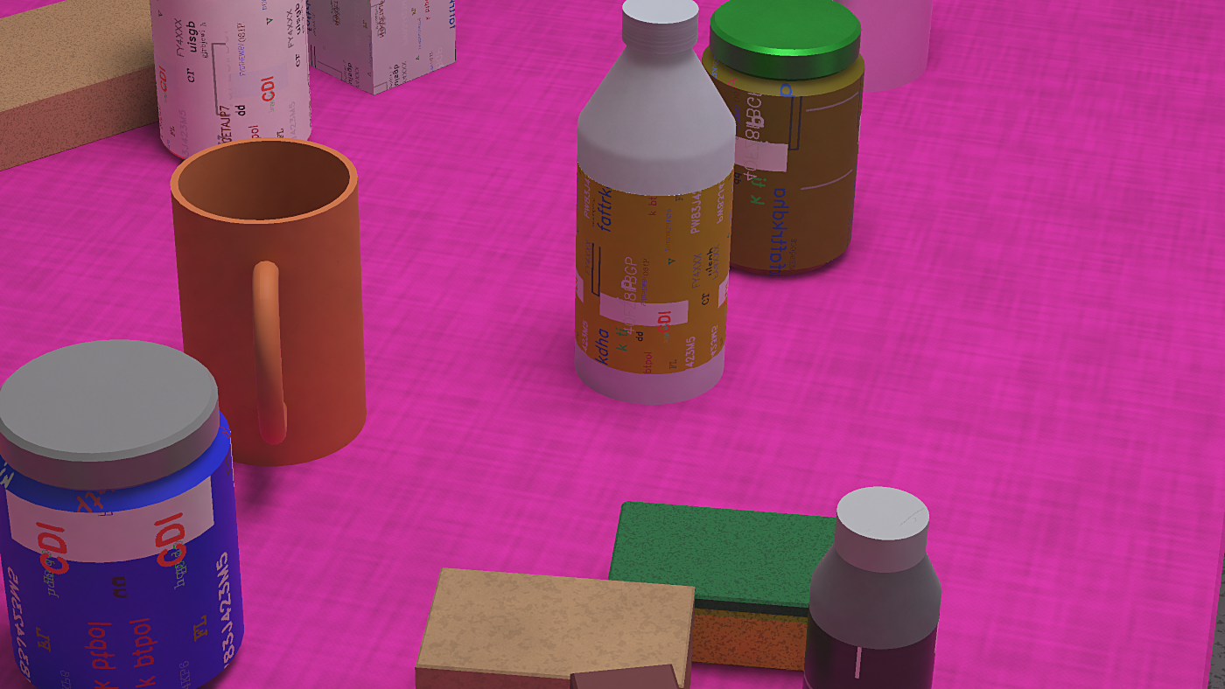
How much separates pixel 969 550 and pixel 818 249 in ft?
0.701

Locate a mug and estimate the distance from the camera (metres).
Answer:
[274,293], 0.941 metres

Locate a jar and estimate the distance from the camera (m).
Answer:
(789, 128), 1.099 m

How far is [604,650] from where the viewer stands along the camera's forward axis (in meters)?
0.842

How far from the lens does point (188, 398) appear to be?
848mm

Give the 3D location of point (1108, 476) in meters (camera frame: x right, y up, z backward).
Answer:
(0.199, -0.053, -1.011)

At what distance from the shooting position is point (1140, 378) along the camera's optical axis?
1.075 meters

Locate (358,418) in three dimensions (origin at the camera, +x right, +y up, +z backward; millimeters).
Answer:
(-103, -30, -1023)

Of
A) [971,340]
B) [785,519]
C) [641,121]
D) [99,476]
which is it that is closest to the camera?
[99,476]

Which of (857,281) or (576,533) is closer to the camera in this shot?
(576,533)

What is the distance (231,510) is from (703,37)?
573 millimetres

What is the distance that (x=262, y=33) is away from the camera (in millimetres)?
1186

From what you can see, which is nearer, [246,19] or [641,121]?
[641,121]

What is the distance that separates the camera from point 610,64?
1332 mm

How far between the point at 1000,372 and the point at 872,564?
0.283 meters

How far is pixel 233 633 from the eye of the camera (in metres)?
0.888

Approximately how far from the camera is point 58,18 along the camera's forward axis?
1291 mm

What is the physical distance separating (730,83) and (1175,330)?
22.4 centimetres

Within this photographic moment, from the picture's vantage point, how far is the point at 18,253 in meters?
1.148
